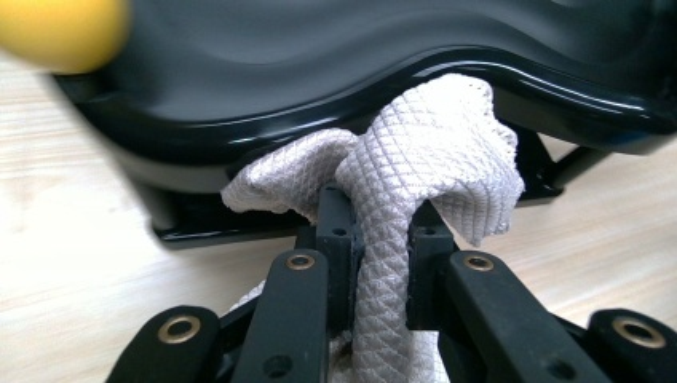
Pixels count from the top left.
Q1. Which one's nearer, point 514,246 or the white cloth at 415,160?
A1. the white cloth at 415,160

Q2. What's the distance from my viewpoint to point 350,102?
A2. 107 millimeters

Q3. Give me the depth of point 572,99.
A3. 130 millimeters

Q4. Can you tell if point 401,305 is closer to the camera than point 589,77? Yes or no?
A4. yes

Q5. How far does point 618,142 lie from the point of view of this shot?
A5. 140 millimeters

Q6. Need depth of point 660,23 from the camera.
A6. 166 millimeters

